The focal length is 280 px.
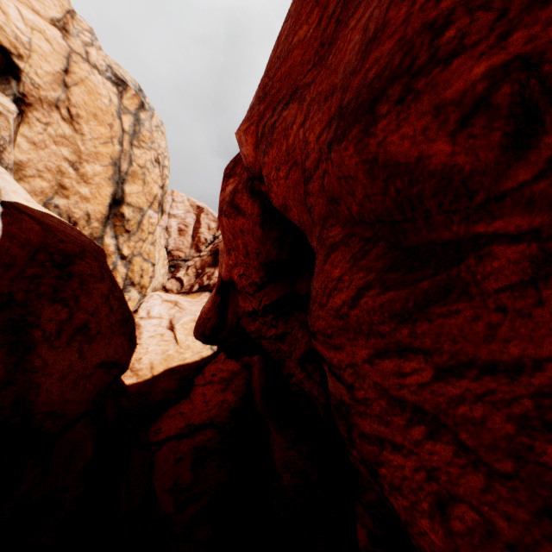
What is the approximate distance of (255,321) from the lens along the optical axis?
374 inches

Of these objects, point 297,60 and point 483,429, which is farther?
point 297,60

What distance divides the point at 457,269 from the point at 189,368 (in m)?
20.0

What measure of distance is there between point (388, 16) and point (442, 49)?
2.13ft

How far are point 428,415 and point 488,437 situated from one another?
416 mm

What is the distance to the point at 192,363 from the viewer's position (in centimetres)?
1975

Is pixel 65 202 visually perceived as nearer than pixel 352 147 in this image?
No

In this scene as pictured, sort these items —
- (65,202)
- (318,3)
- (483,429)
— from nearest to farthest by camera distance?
(483,429) → (318,3) → (65,202)

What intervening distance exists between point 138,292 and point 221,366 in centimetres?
854

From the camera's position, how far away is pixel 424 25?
1.80m

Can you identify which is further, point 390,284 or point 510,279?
point 390,284

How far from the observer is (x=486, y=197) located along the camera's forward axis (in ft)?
5.68

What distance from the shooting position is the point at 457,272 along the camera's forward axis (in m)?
2.08

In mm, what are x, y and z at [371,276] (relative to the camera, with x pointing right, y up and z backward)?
(902, -4, -2613)

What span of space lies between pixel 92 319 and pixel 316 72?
4.98 meters

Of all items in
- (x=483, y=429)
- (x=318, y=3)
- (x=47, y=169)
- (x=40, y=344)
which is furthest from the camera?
(x=47, y=169)

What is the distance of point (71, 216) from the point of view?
15781 mm

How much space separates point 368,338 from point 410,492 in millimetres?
1304

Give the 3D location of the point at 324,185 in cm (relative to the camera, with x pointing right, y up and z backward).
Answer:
(55, 103, -312)

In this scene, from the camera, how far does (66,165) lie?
15.2m

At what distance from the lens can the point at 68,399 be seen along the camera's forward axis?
445cm

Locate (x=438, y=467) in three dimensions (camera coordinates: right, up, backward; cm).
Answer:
(129, -153, -219)

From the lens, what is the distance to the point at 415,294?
2289mm
